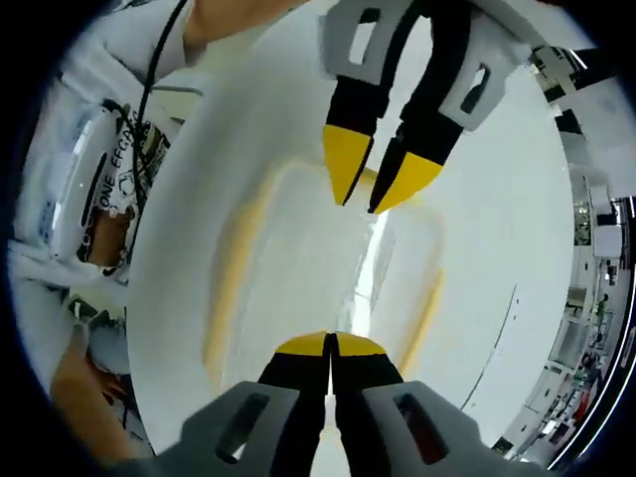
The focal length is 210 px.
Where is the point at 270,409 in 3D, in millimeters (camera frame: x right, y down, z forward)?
(-17, 48, 44)

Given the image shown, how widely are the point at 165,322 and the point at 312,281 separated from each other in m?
0.17

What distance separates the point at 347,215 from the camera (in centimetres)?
20.1

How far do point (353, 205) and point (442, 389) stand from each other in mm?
303

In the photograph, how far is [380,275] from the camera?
207 millimetres

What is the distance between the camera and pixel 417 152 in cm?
8.2

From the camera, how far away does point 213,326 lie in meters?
0.17

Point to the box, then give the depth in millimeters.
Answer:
[308,277], 192 millimeters

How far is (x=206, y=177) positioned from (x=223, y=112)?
0.08 metres

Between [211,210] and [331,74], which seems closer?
[331,74]

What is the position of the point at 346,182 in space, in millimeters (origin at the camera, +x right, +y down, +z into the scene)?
(8, -30, 101)

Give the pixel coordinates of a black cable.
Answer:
[147, 89]

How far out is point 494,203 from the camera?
0.822ft

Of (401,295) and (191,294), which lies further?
(401,295)

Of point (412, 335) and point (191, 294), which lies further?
point (412, 335)

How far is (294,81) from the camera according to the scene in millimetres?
192

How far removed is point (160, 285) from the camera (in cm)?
16.0

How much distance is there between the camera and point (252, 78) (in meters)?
0.18
